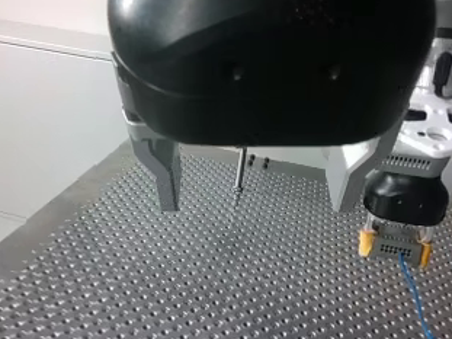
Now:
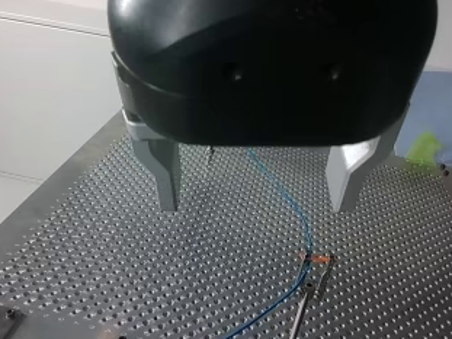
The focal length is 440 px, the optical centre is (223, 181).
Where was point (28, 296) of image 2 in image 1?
out of view
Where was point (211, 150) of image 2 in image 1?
[238, 188]
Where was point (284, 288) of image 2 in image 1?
out of view
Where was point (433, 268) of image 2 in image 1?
out of view
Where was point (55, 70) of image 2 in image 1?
[62, 101]
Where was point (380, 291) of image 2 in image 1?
out of view
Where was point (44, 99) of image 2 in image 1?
[49, 132]
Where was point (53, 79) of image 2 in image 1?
[59, 110]
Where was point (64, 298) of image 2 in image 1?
out of view
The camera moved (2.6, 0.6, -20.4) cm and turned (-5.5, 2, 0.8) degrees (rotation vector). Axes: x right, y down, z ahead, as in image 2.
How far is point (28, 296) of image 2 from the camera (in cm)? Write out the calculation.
In image 1: out of view, so can't triangulate
Estimated depth ≈ 57.0 cm
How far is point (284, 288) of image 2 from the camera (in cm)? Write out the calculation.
In image 1: out of view, so can't triangulate
Estimated depth ≈ 63.9 cm
